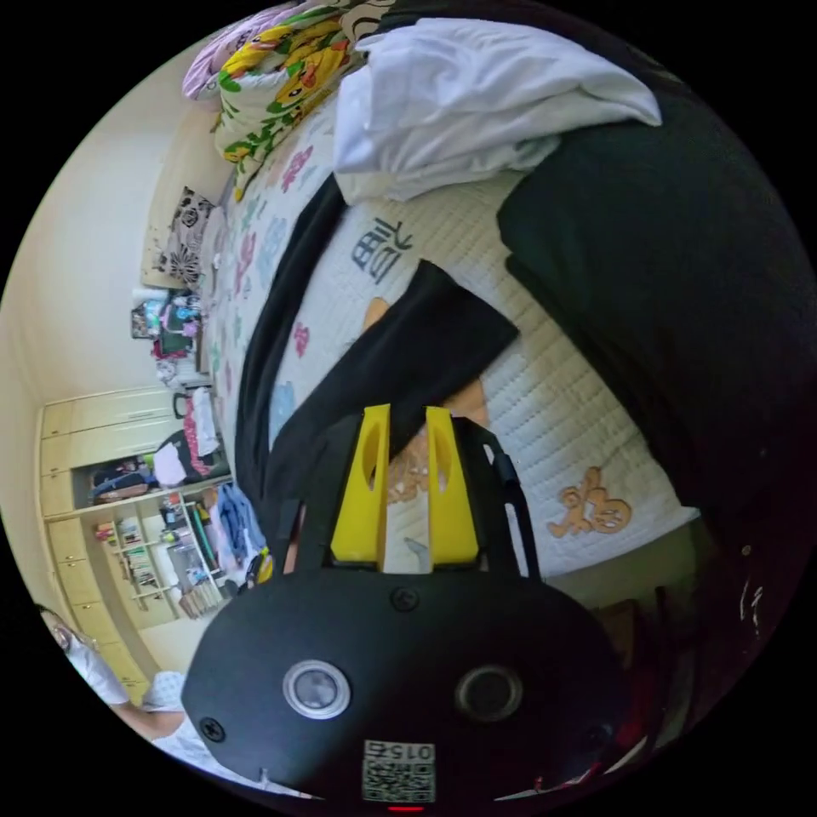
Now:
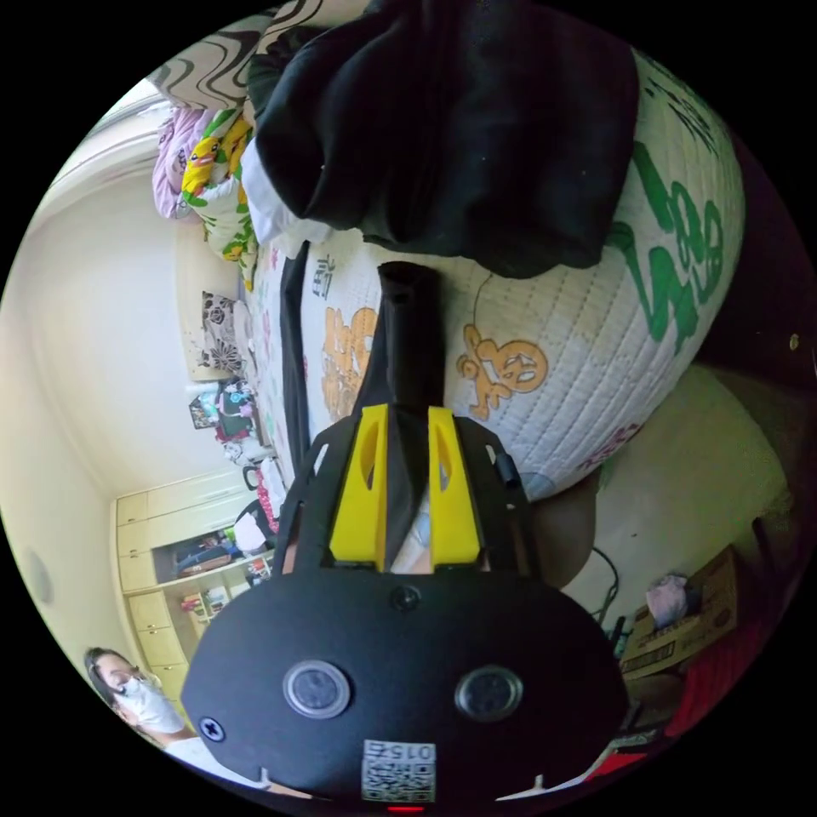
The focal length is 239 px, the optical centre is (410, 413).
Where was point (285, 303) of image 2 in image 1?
[299, 249]
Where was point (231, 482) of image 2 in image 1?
[156, 404]
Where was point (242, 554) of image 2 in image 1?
[158, 485]
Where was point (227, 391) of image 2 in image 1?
[175, 303]
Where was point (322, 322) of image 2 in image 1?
[358, 308]
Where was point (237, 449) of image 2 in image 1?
[170, 370]
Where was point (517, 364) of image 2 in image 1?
[605, 513]
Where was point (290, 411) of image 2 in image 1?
[259, 376]
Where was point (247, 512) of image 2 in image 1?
[170, 442]
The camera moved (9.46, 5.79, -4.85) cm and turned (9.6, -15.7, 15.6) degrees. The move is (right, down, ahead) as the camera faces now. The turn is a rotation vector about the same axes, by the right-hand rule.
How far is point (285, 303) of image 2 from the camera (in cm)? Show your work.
In image 1: (299, 249)
Lens distortion: too large to triangulate
Estimated depth ≈ 30.5 cm
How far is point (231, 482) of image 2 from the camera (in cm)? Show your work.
In image 1: (156, 404)
Lens distortion: too large to triangulate
Estimated depth ≈ 208.5 cm
